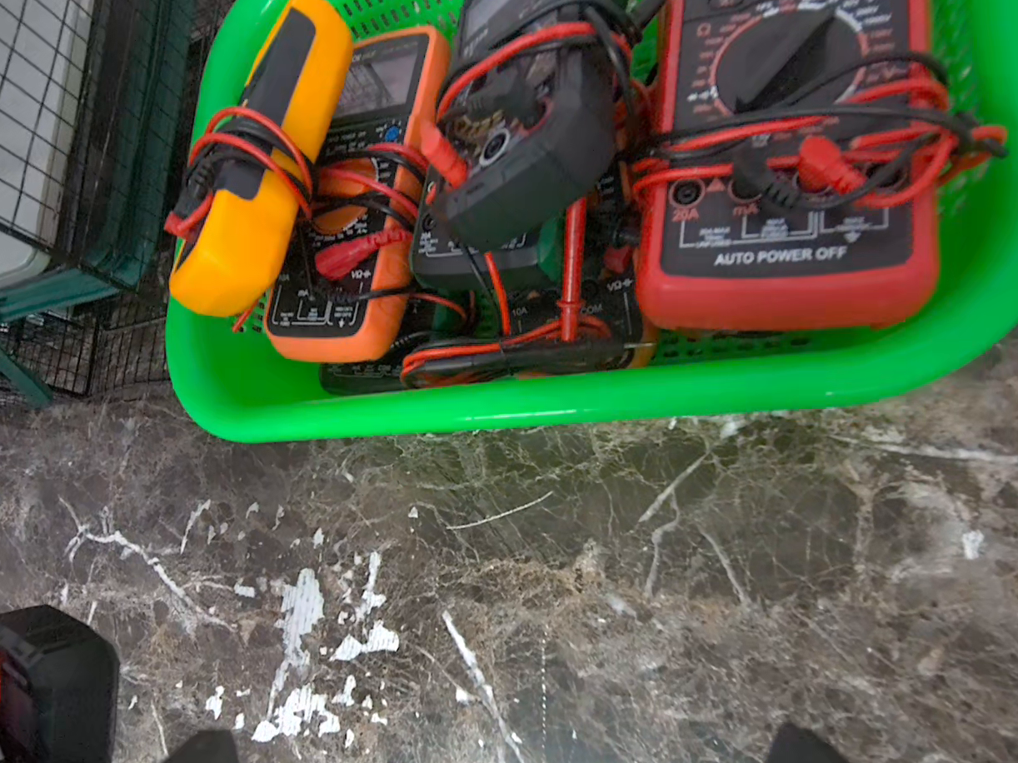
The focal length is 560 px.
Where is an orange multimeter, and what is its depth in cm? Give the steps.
Pixel: (336, 305)
Edge pixels: (317, 362), (429, 26)
Size in the image = √((429 - 317)² + (362 - 26)²) = 354 px
Real size ≈ 17.6 cm
Distance from the camera = focal length × real size / size in the image = 560 × 17.6 / 354 = 27.8 cm
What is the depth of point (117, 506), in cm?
44.3
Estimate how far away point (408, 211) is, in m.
0.274
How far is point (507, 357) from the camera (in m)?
0.247
